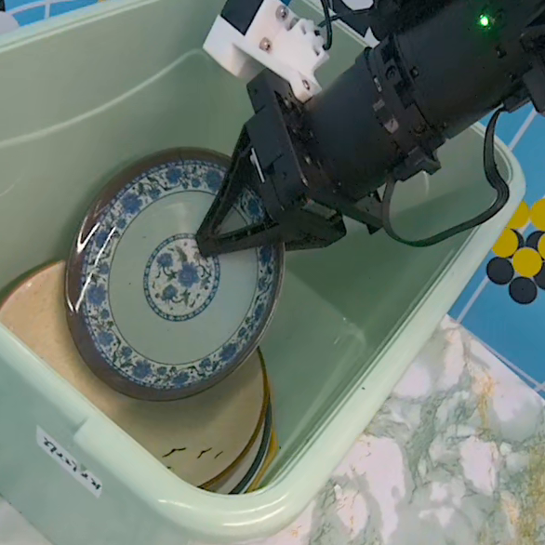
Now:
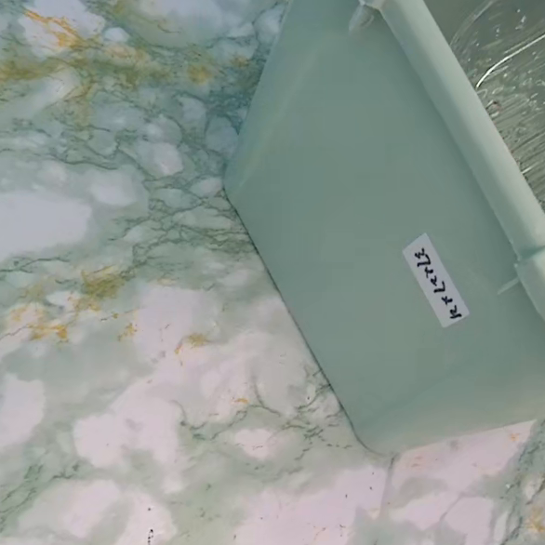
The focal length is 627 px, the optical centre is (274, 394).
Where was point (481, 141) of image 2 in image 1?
[0, 351]
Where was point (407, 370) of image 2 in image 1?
[105, 540]
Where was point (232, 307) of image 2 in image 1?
out of view
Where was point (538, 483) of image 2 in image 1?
out of view
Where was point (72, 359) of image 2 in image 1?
out of view
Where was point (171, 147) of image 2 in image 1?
out of view
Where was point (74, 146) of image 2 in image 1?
out of view
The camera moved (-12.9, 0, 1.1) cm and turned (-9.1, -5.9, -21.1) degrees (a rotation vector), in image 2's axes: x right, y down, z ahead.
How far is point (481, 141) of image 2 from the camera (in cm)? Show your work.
In image 1: (0, 351)
Lens distortion: small, but non-square pixels can throw off triangulation
Estimated depth ≈ 21.7 cm
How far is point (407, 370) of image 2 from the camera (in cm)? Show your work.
In image 1: (105, 540)
Lens distortion: small, but non-square pixels can throw off triangulation
Estimated depth ≈ 31.4 cm
